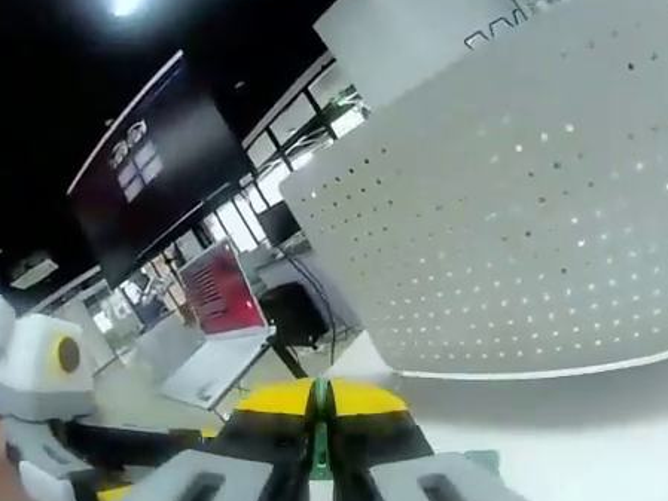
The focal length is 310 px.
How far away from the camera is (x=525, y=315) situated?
30.0 centimetres

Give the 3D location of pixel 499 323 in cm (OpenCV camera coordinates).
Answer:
(19.4, 8.7, 32.8)

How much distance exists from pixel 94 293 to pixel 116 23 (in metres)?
5.638

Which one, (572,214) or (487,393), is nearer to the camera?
(572,214)

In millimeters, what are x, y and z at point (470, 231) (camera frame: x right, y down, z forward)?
(139, -18, 298)

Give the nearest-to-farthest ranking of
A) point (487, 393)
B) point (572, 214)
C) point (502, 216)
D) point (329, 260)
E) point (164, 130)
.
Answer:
point (572, 214) < point (502, 216) < point (487, 393) < point (329, 260) < point (164, 130)

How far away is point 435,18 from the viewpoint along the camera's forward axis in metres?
2.030

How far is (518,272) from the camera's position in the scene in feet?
0.931

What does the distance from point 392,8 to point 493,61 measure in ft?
9.123

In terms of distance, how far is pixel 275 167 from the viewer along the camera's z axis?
5.131m

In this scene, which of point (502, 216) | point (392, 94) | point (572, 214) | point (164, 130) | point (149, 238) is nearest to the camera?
point (572, 214)

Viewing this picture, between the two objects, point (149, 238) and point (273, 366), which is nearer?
point (149, 238)

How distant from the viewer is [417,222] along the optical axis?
33.4 cm

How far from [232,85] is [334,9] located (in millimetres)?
1468

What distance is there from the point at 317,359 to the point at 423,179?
226.5 centimetres

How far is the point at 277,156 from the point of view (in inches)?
196.27

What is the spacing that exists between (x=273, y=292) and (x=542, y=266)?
256.4 centimetres

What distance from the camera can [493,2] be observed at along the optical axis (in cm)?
167.7

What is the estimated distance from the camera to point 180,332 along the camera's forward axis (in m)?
4.131

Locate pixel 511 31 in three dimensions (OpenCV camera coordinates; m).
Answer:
(0.143, -0.168, 0.174)

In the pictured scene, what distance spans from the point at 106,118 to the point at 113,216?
246.9cm

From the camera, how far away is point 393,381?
504mm

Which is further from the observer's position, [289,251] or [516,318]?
[289,251]
